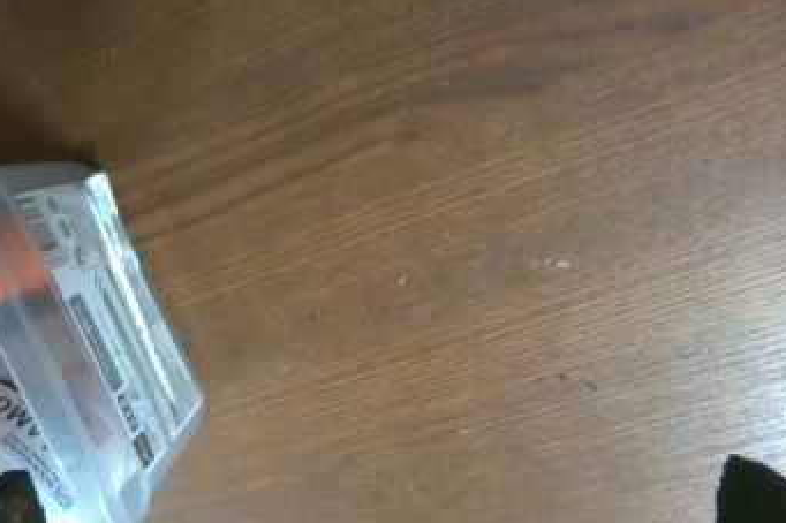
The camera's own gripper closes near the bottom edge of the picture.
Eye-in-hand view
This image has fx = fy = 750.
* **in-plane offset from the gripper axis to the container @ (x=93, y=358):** left by 0.073 m and down by 0.047 m
